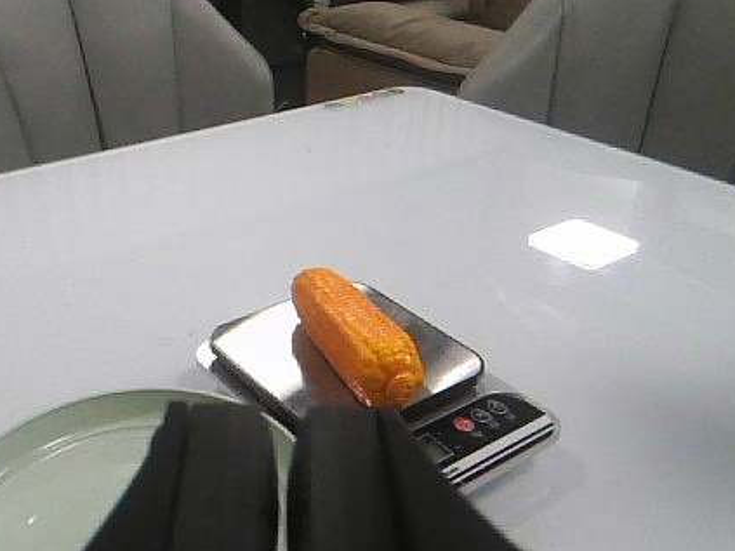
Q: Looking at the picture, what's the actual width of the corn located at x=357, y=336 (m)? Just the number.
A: 0.047
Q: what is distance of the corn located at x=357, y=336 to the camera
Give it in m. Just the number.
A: 0.495
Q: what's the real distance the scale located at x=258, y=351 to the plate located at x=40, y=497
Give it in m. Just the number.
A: 0.157
